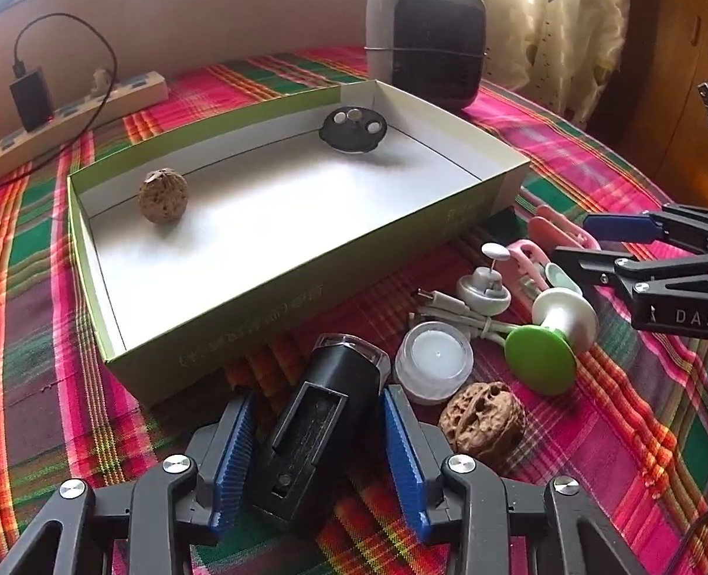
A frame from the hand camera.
Could you check if the walnut at pixel (483, 423) is closer to the camera than 20 centimetres? Answer: yes
Based on this photo, what's the distance between the green-sided tray at pixel (306, 291) and the walnut at pixel (483, 423) (centimetres)? Answer: 7.6
is the camera less than 30 centimetres away from the white round pot at pixel (434, 356) Answer: yes
How far back from the lens is the spot at pixel (85, 221) (centimetres)? Answer: 16.4
The green-sided tray at pixel (306, 291) and the dark round gadget at pixel (353, 126): which one is nearer to the camera? Answer: green-sided tray
Could you estimate how far the green-and-white knob at pixel (550, 337) is from the camera (centimetres)? Answer: 11.6
What depth would a depth sensor at the camera report for the spot at pixel (246, 157) (centimetres)? Answer: 22.7
From where this photo was taken, how far away is the spot at pixel (400, 448) (centimetres)? Answer: 8.9
